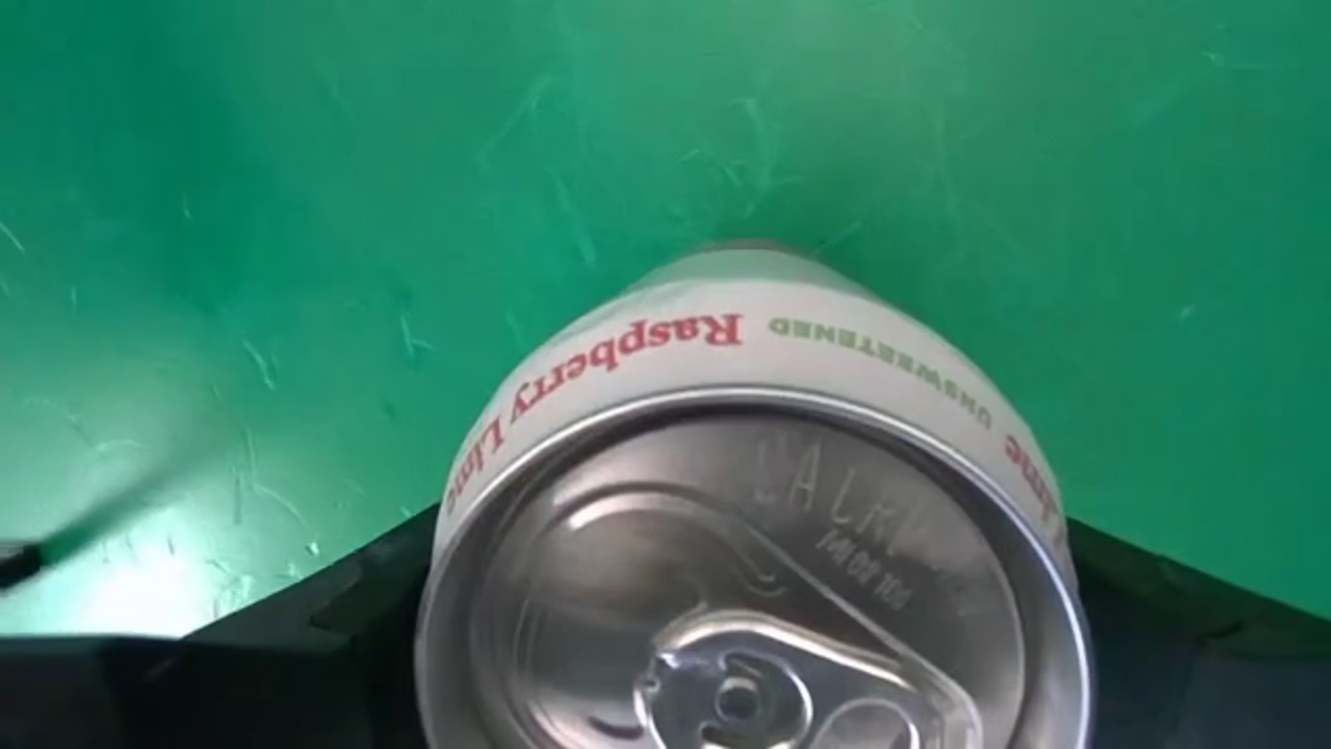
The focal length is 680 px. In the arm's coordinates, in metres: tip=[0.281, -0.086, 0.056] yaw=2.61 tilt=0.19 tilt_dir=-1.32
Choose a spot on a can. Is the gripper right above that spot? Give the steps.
Can: at (751, 564)
Going straight down, the gripper lands at: (733, 498)
Gap right in the image ≈ 0.004 m
Gap up in the image ≈ 0.009 m (measured parallel to the ground, though from here the point appears below the landing spot)
Image right, in the arm's axes = (cos(yaw), sin(yaw)) = (cos(2.61), sin(2.61)) = (-0.862, 0.507)
Image up, in the arm's axes = (-sin(yaw), cos(yaw)) = (-0.507, -0.862)
Move = gap right * image right + gap up * image up = 0.004 * (-0.862, 0.507) + 0.009 * (-0.507, -0.862) = (-0.008, -0.006) m
New position = tip + move = (0.281, -0.086) + (-0.008, -0.006) = (0.273, -0.092) m
Distance to move = sqrt((-0.008)^2 + (-0.006)^2) = 0.010 m
Lined up (within 0.02 m)? 0.010 < 0.02, so yes
